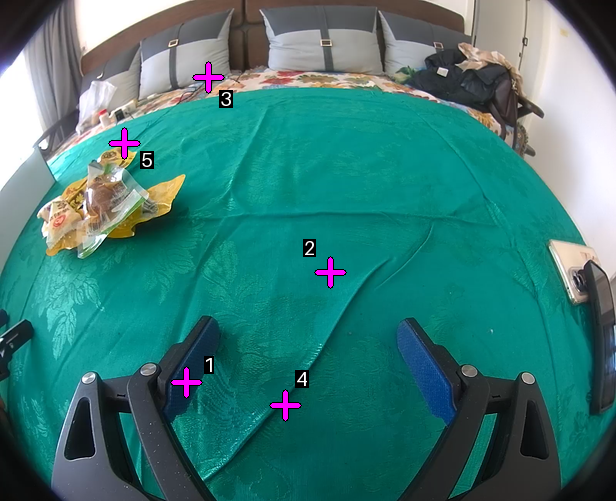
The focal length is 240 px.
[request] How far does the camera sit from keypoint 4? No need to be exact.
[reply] 93 mm, roughly.
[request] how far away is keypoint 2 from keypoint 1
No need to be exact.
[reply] It comes to 96 mm.
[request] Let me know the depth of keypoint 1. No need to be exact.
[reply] The depth is 70 mm.
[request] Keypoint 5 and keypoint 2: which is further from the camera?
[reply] Keypoint 5 is the farther one.
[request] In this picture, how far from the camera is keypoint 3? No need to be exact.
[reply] Approximately 840 mm.
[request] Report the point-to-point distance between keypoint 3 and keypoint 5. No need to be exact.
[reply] Roughly 884 mm in a straight line.
